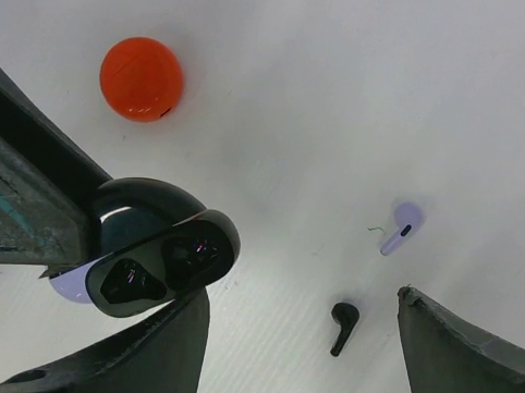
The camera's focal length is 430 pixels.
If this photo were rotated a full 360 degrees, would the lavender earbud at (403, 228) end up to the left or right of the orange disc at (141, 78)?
right
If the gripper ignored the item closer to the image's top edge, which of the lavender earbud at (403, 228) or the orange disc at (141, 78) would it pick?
the lavender earbud
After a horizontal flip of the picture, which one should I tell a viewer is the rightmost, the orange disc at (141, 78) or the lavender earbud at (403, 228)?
the orange disc
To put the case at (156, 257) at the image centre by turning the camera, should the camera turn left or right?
left
